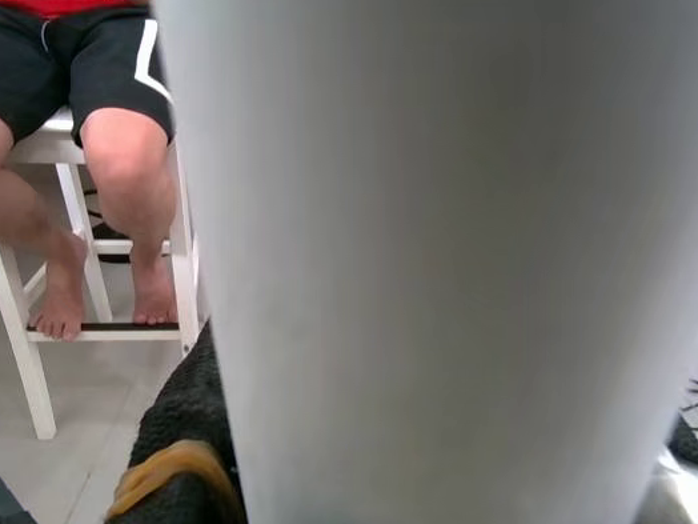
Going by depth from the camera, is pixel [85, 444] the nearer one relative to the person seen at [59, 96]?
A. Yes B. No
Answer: B
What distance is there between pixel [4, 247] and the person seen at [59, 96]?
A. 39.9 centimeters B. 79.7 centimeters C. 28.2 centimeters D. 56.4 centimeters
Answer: C
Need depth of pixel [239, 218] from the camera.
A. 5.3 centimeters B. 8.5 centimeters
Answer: A
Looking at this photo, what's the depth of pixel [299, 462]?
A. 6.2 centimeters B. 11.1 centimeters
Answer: A
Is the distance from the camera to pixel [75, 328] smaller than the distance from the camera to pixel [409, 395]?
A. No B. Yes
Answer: A
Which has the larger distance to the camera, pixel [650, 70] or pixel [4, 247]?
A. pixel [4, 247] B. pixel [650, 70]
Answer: A
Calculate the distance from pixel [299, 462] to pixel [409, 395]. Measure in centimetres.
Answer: 1.7 centimeters.
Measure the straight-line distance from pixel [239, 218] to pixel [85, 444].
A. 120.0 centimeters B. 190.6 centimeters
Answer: A
